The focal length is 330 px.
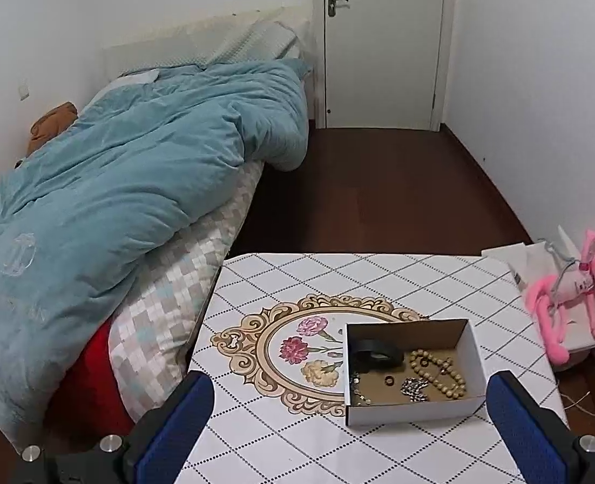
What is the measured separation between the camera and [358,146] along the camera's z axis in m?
2.058

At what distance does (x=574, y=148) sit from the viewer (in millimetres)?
796

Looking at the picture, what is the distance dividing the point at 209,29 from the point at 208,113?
1548mm

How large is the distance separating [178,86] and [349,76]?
1.144 meters

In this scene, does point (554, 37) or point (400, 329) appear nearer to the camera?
point (400, 329)

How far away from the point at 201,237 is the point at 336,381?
40.9 centimetres

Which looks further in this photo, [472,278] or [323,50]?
[323,50]

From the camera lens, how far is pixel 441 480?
29.3cm

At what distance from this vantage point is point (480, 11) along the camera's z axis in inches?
51.35

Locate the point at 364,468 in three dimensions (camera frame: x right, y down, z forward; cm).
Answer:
(7.2, 27.0, 32.3)

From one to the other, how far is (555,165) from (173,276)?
1.262 meters

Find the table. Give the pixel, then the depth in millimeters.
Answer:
(291, 476), 326 millimeters

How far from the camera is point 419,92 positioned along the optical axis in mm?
2077

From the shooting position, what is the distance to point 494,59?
1.283 m

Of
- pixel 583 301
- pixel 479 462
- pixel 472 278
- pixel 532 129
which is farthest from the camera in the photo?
pixel 532 129

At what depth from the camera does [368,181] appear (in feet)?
5.558

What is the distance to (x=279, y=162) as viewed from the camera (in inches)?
45.23

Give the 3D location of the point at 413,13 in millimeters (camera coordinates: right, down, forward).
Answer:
(679, -1534, 1708)
